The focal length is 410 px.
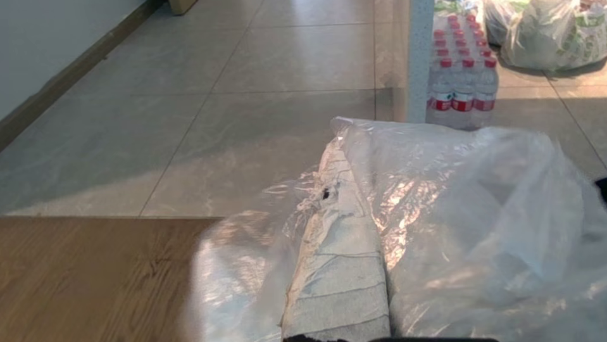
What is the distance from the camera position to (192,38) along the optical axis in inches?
77.04

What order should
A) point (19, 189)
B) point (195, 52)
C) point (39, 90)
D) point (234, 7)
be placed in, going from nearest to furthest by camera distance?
point (19, 189) < point (39, 90) < point (195, 52) < point (234, 7)

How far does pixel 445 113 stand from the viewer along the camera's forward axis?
119.3 cm

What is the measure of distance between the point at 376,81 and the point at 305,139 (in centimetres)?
41.0

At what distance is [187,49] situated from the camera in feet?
6.132

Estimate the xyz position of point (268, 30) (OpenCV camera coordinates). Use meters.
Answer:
(-0.165, -0.657, 1.934)

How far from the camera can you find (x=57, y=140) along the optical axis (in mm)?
1398

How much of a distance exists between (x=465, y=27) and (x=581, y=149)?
531mm

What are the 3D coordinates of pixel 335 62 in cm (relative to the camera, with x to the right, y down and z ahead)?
(12.8, -43.1, 162.1)

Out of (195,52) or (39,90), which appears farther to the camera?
(195,52)

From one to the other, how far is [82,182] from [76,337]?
20.12 inches

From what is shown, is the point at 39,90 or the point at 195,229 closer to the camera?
the point at 195,229

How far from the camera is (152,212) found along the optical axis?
1.083 metres

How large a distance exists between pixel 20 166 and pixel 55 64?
517 millimetres

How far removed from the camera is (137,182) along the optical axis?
1.187m

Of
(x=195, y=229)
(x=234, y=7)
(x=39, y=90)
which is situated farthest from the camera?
(x=234, y=7)

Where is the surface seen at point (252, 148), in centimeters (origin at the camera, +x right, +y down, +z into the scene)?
(-15.3, -6.7, 124.8)

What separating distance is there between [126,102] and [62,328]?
0.908 metres

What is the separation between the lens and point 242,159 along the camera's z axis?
1210 millimetres

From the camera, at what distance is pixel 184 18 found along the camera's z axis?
7.160 feet

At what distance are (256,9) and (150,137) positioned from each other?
1.140 m

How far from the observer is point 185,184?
115.3cm

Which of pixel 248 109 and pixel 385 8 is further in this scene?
pixel 385 8
